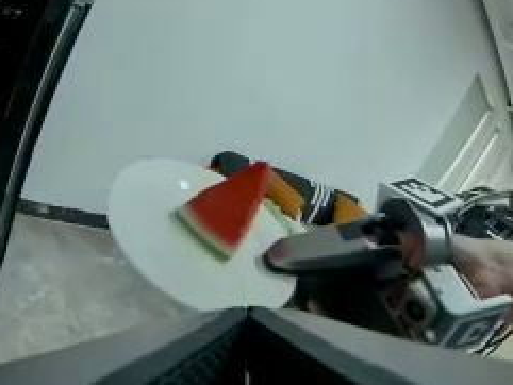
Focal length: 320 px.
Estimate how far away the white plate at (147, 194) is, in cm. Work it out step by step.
Physical span ≈ 14.9 cm
Opposite edges: (118, 178), (283, 302)
Apparent span = √((283 - 118)² + (302 - 178)²) = 206 px
Depth = focal length × physical span / apparent span = 320 × 14.9 / 206 = 23.1 cm
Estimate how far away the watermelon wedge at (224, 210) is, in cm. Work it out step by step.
Physical span ≈ 7.3 cm
Opposite edges: (199, 237), (269, 166)
Apparent span = √((269 - 199)² + (237 - 166)²) = 100 px
Depth = focal length × physical span / apparent span = 320 × 7.3 / 100 = 23.4 cm
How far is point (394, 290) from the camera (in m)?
0.236
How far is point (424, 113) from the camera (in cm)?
268.8
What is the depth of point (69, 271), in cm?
124.0
